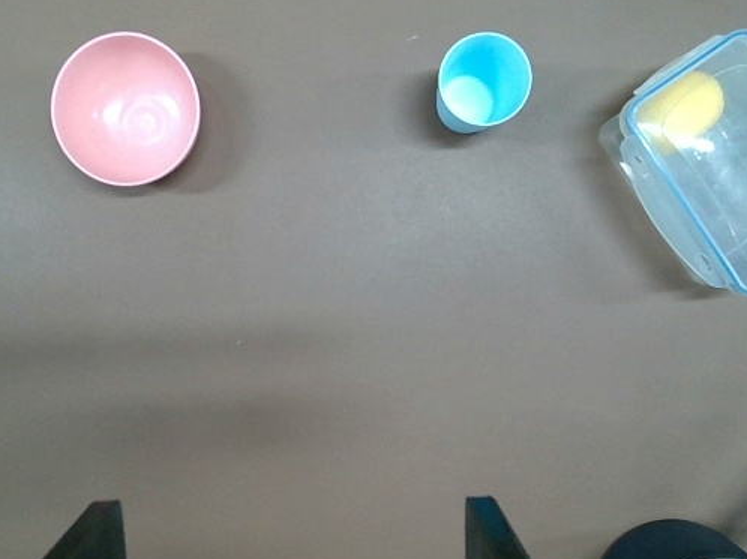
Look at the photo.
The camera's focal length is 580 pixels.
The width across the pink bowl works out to thirteen centimetres.
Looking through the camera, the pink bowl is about fifty-five centimetres away.
